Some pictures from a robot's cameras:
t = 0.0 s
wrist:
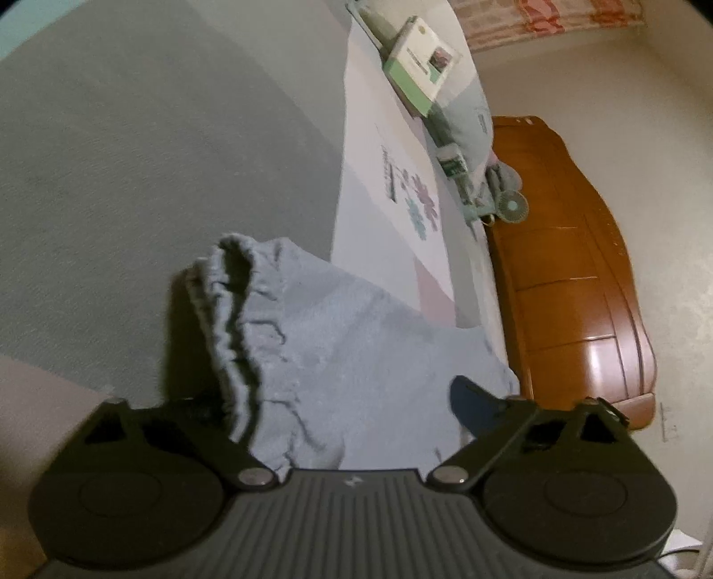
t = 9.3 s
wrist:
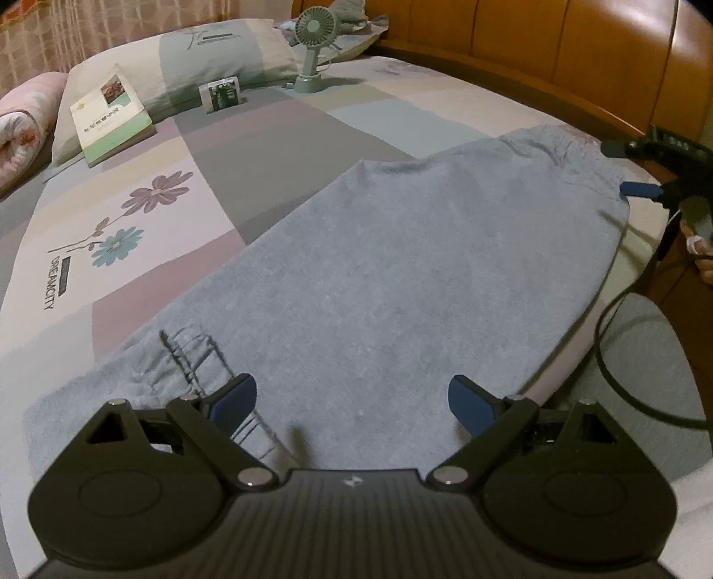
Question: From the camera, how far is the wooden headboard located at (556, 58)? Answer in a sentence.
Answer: In camera coordinates, the wooden headboard located at (556, 58) has a depth of 0.499 m.

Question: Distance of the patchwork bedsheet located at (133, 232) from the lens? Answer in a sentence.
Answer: The scene depth at the patchwork bedsheet located at (133, 232) is 0.331 m.

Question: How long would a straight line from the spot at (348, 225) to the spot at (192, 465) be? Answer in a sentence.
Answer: The 3D distance between the spot at (348, 225) and the spot at (192, 465) comes to 0.259 m.

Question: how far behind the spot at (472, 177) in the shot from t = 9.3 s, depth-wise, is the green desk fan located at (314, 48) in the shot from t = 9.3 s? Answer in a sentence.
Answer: From the camera, the green desk fan located at (314, 48) in the shot from t = 9.3 s is more distant than the spot at (472, 177) in the shot from t = 9.3 s by 0.214 m.

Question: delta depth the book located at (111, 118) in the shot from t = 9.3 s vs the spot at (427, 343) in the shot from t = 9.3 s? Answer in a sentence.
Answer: Compared with the spot at (427, 343) in the shot from t = 9.3 s, the book located at (111, 118) in the shot from t = 9.3 s is farther from the lens by 0.284 m.

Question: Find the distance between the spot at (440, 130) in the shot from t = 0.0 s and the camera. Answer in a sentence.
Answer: In camera coordinates, the spot at (440, 130) in the shot from t = 0.0 s has a depth of 0.810 m.

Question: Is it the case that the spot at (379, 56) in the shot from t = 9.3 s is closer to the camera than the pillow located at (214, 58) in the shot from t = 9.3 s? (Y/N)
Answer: N

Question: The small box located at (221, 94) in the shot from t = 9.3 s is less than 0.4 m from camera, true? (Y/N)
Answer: N

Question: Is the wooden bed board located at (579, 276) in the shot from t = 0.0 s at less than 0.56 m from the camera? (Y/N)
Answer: N

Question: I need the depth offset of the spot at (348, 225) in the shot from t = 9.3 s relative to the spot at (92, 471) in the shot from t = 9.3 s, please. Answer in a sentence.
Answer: The extra depth of the spot at (348, 225) in the shot from t = 9.3 s over the spot at (92, 471) in the shot from t = 9.3 s is 0.245 m.

